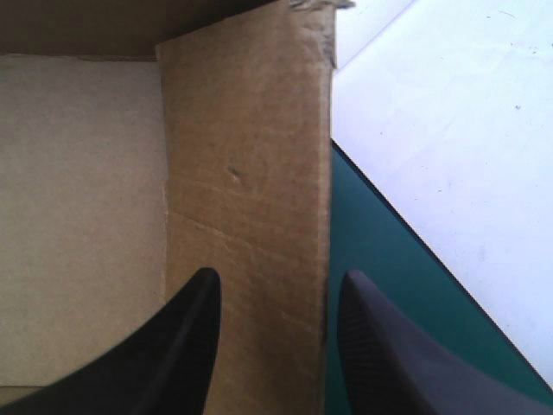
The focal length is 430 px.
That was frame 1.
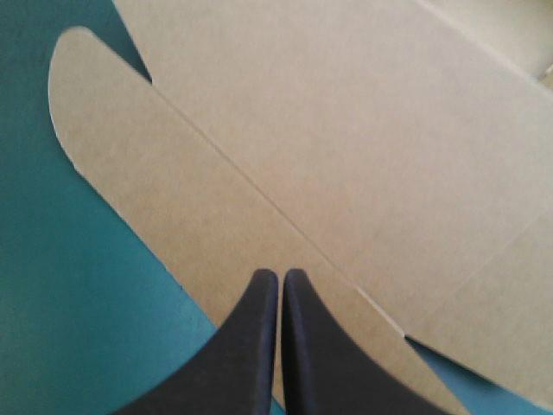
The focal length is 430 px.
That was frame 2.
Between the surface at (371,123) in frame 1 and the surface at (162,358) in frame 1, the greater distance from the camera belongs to the surface at (371,123) in frame 1.
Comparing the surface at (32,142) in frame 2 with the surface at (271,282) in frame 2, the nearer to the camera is the surface at (271,282) in frame 2.
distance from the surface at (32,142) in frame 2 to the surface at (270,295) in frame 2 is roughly 33.9 cm
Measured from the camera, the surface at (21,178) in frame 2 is 35.4 cm away.
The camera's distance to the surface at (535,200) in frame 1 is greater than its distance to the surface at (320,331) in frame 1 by 15.4 cm.
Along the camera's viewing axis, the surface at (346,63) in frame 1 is 26.1 cm out.
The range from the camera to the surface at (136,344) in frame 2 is 31.4 cm.
